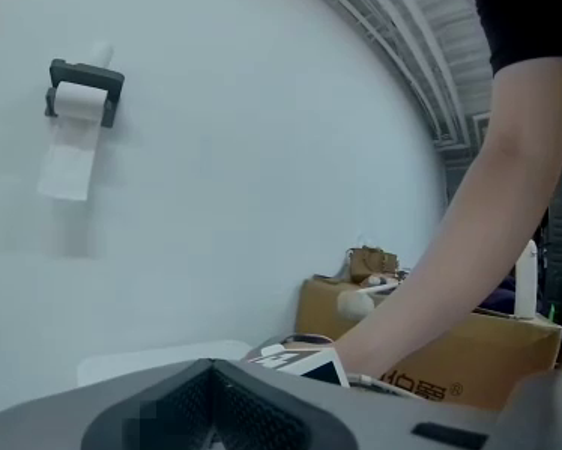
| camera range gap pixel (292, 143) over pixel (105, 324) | 0.45 metres. |
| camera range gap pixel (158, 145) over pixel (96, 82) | 0.16 metres. |
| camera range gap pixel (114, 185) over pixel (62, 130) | 0.11 metres. |
